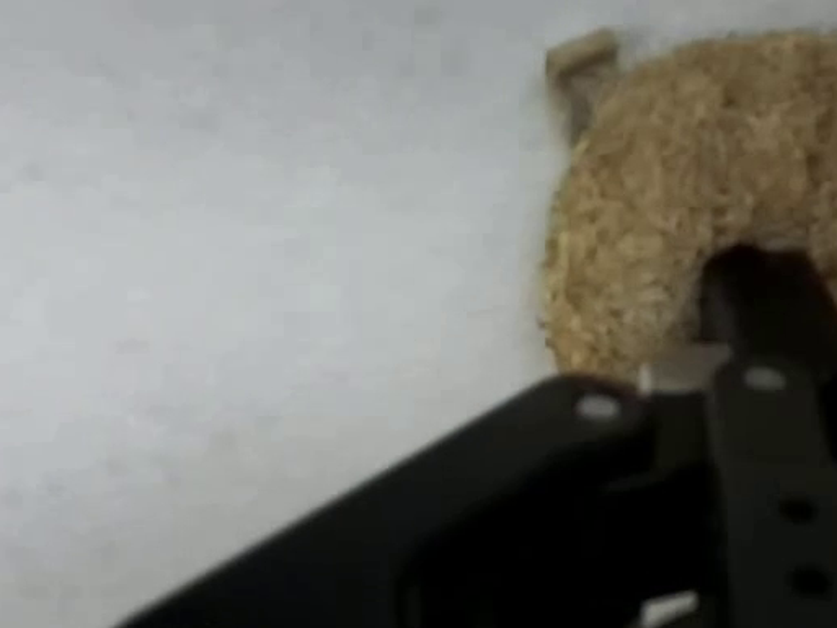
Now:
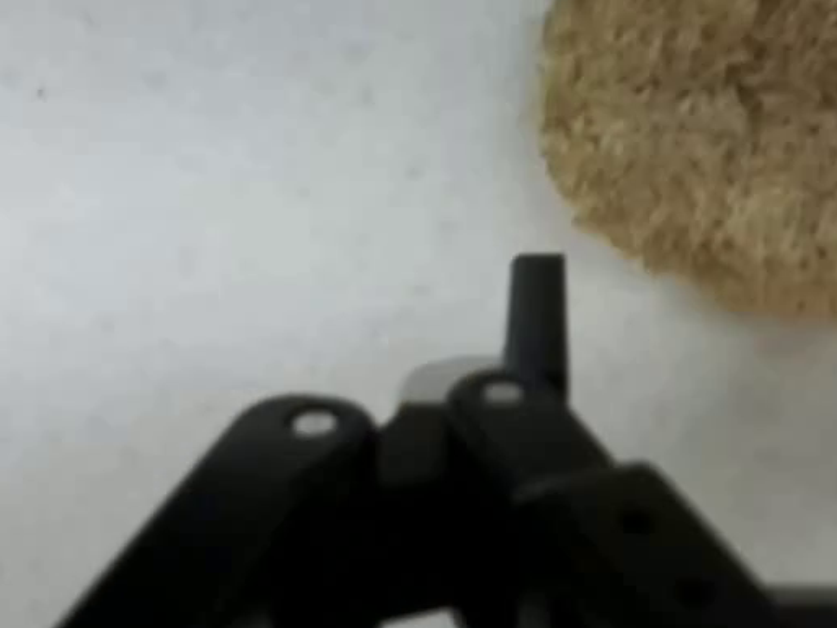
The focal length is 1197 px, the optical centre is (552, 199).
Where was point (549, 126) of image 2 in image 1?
moved
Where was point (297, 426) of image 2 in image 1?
on the gripper
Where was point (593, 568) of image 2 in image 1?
on the gripper
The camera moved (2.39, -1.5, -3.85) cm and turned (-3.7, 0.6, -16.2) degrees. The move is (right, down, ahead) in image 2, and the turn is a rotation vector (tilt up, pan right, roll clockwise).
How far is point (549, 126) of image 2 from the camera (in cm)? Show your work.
In image 1: it moved, so can't triangulate
Estimated depth ≈ 19.6 cm
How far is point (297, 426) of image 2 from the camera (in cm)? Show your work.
In image 1: it moves with the camera, so can't triangulate
Estimated depth ≈ 11.5 cm
